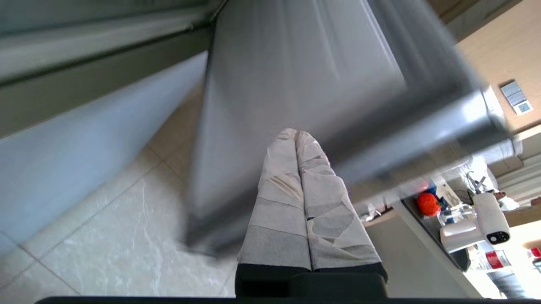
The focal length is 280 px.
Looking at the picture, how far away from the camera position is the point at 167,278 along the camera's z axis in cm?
105.9

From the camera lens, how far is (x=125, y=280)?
0.954 metres

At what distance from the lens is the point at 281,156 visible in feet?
0.369

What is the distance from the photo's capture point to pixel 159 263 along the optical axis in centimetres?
103.6

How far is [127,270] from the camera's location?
0.951 m

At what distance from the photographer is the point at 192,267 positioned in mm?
1135

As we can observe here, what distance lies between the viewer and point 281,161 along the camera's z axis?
109 mm

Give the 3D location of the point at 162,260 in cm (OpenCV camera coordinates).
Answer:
(-41.5, 40.0, 104.2)

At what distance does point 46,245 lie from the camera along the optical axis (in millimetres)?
772

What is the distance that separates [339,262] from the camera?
7.2 centimetres
